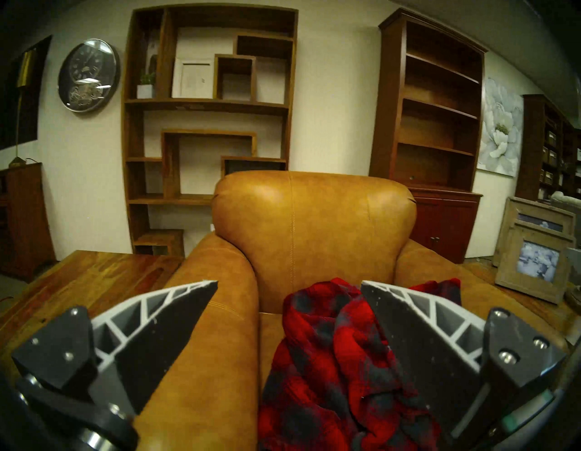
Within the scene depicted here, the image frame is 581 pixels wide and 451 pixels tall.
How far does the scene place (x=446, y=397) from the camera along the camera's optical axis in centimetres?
5.4

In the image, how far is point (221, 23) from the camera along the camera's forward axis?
133.5 centimetres

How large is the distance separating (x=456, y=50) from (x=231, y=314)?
2.48 meters

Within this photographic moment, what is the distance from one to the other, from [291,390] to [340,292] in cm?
26.5

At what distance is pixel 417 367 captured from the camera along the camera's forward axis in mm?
70

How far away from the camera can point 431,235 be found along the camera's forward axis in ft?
5.48

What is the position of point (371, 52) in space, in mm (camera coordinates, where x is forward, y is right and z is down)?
(1587, 666, -1388)

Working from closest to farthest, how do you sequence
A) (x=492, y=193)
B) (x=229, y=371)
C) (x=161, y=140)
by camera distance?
(x=229, y=371) < (x=161, y=140) < (x=492, y=193)

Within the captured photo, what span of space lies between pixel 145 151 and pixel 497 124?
3.35m

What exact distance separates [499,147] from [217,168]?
2.88 meters

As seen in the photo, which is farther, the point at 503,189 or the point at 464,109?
the point at 503,189

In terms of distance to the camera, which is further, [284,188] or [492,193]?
[492,193]

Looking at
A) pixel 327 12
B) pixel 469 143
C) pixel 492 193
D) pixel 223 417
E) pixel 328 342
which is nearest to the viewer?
pixel 223 417

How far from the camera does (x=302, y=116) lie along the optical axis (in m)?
1.67

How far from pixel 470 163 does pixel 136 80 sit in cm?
270.6

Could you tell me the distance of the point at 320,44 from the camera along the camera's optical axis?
1525mm

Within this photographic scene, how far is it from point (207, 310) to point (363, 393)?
330 millimetres

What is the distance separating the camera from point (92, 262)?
0.93m

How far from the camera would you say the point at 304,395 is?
0.36 metres

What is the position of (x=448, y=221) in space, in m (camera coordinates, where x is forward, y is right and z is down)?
(1.660, 1.286, -0.018)

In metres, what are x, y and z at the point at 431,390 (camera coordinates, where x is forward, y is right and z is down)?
(0.061, 0.047, 0.055)

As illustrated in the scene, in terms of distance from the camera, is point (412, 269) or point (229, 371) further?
point (412, 269)

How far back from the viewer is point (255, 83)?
1.32m
